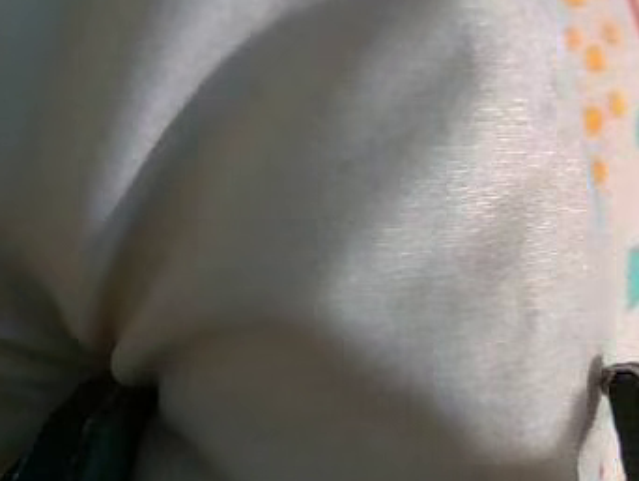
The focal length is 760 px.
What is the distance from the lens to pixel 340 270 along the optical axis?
0.07 meters

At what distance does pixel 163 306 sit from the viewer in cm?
8.1

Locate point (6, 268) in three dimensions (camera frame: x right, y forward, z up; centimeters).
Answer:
(-3.5, 8.4, -0.3)

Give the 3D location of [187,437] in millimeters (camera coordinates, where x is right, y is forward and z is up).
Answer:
(-16, 88, -23)

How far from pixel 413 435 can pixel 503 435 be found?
12 millimetres

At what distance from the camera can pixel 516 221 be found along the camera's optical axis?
8.6 centimetres

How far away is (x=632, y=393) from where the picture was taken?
97 millimetres

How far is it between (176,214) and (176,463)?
32 millimetres

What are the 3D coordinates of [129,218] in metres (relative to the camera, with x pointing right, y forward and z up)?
(-0.019, 0.079, 0.002)

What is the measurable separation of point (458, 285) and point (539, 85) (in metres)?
0.03

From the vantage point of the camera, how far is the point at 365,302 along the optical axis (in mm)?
75

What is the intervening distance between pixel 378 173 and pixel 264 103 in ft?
0.04

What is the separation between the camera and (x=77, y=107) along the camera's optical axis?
0.239ft

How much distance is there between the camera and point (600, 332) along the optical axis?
10.7cm

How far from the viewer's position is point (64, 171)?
7.5 cm

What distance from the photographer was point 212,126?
7.6cm

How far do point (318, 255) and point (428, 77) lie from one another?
2.1 centimetres
